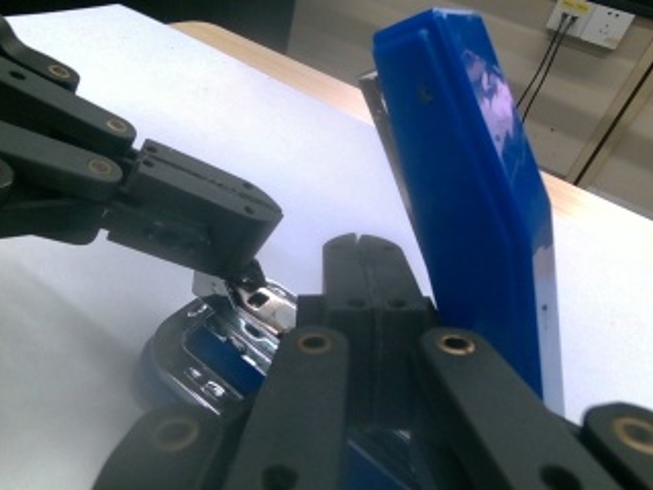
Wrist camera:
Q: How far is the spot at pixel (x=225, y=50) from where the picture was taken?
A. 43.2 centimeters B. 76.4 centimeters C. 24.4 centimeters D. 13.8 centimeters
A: A.
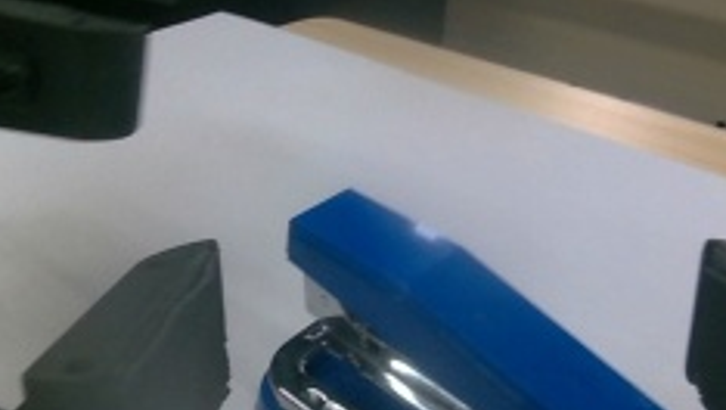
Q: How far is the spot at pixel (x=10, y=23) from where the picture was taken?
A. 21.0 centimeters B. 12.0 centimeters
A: B.
